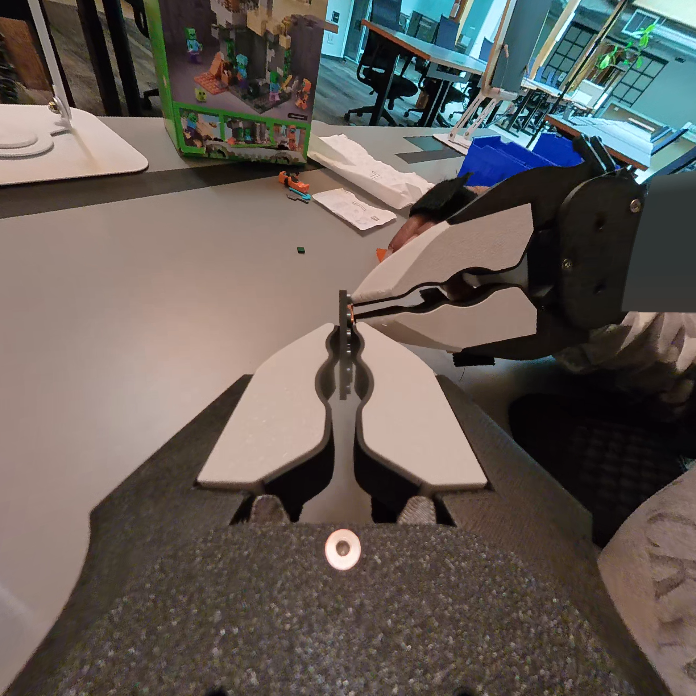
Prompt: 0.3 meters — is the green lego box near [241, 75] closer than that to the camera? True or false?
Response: false

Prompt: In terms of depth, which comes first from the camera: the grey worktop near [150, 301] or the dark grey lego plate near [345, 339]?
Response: The dark grey lego plate sits closer.

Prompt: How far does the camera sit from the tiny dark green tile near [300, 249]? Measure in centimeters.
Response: It's roughly 34.3 centimeters from the lens.

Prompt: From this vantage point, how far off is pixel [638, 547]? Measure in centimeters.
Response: Maybe 19.7 centimeters.

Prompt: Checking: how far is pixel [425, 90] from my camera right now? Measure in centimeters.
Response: Around 345.0 centimeters.

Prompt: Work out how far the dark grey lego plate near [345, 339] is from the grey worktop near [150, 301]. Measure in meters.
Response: Close to 0.203 meters.

